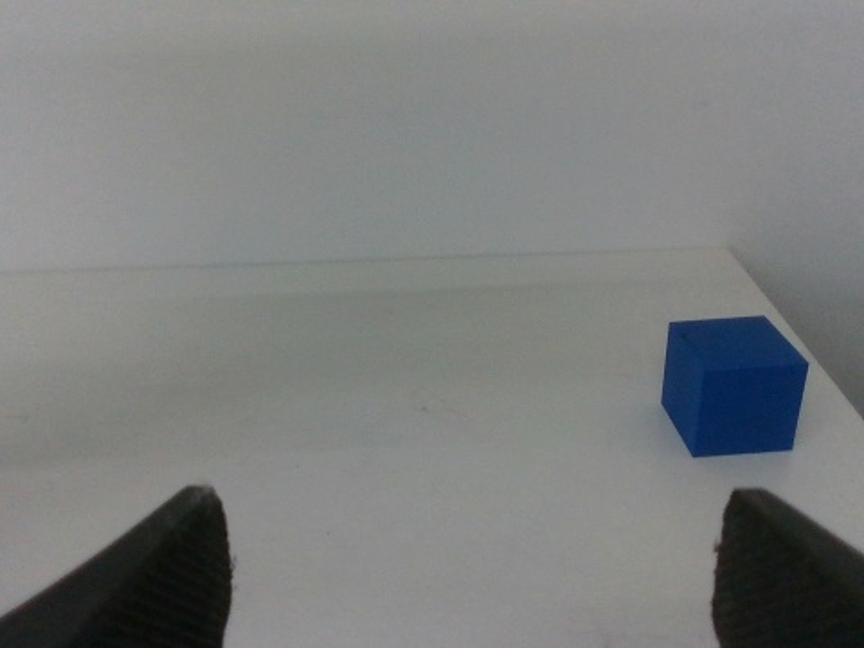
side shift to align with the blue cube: 13 centimetres to the right
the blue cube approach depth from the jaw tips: 25 centimetres
